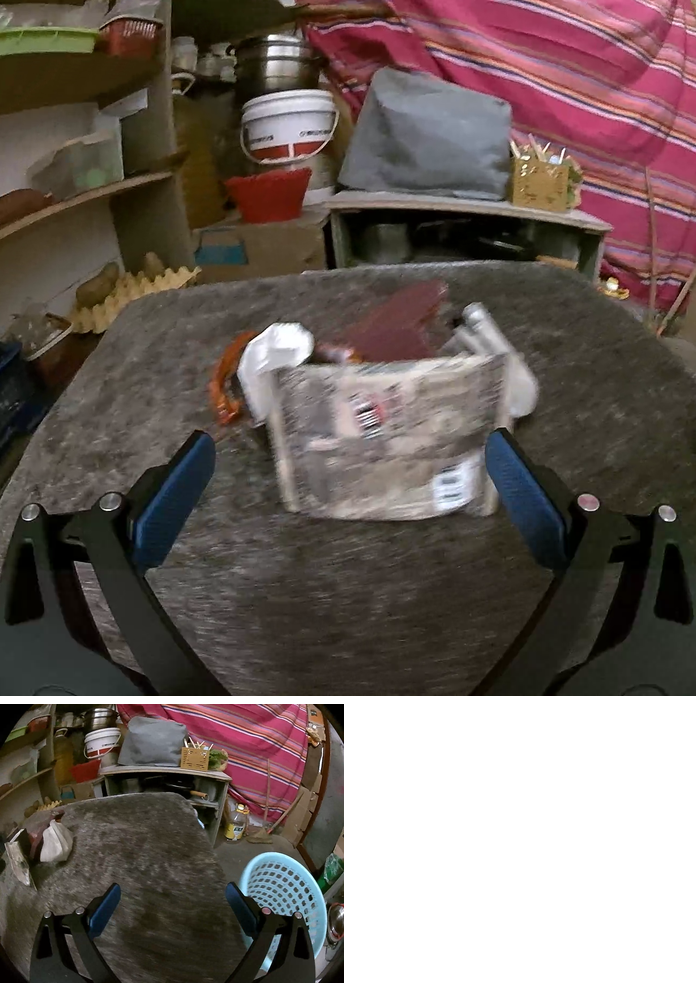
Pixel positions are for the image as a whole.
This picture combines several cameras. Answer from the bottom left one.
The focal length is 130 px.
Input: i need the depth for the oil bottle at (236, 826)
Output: ~0.954 meters
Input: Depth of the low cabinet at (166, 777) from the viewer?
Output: ~0.809 meters
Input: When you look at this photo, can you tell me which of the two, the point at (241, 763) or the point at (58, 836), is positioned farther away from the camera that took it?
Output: the point at (241, 763)
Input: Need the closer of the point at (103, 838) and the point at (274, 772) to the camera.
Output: the point at (103, 838)
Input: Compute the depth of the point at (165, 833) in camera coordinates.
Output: ~0.263 meters
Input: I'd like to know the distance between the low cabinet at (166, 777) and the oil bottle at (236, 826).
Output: ~0.651 meters
